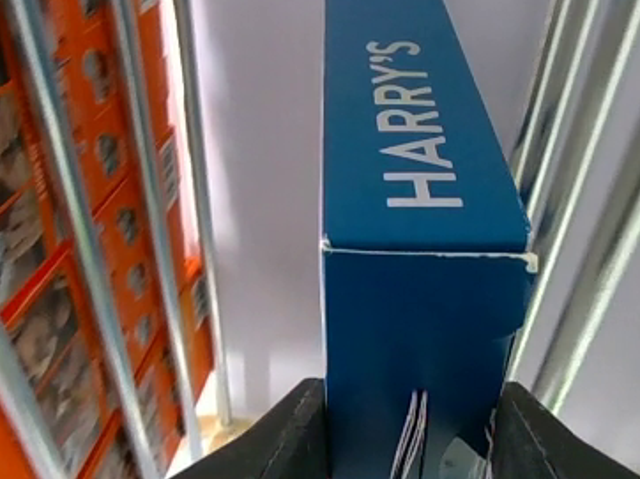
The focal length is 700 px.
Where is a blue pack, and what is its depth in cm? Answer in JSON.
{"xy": [426, 262], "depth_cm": 11.0}
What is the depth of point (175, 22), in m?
0.303
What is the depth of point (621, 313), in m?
0.416
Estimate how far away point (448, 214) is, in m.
0.114
